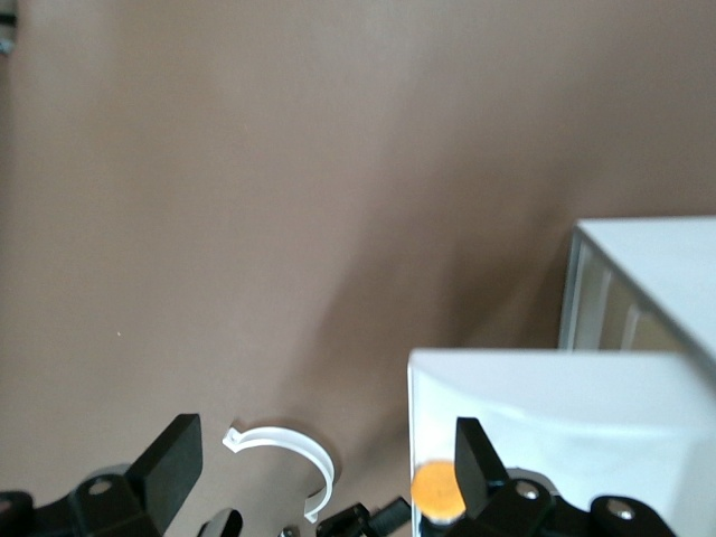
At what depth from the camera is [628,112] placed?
1.239 ft

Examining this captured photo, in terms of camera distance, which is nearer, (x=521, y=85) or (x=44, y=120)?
(x=521, y=85)

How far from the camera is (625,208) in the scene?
41.4 cm

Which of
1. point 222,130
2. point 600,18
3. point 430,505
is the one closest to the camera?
point 430,505

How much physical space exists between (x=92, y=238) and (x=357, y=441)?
42.0cm

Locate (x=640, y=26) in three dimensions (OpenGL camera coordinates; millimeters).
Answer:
(228, 199, -349)

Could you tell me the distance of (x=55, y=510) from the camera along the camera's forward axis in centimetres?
10.5

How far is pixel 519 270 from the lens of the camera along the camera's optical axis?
1.488 ft

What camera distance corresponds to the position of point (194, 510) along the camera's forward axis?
2.298ft

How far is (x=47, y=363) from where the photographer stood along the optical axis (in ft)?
1.96

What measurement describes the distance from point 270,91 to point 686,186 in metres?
0.40

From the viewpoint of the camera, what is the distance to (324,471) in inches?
23.64

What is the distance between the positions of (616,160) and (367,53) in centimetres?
24.8

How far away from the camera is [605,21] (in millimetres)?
351

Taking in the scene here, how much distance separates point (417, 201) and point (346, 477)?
0.42 m

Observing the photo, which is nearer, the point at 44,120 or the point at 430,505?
the point at 430,505

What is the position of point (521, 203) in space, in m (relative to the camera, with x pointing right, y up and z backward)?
(0.158, 0.066, -0.423)

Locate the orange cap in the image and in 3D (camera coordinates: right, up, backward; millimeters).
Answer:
[436,488], at (49, -141, -279)
